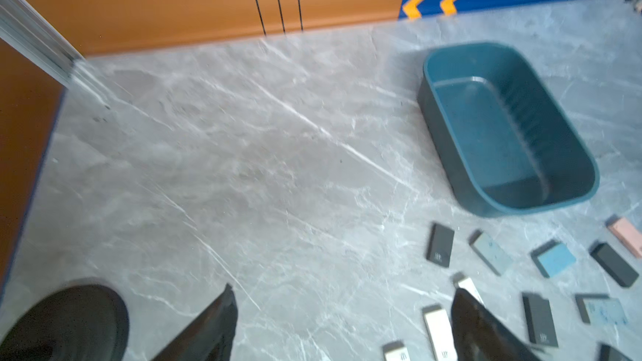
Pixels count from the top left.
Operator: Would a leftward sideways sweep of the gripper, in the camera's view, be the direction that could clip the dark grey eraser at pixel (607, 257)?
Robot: No
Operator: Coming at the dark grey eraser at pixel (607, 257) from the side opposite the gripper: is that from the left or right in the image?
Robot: Right
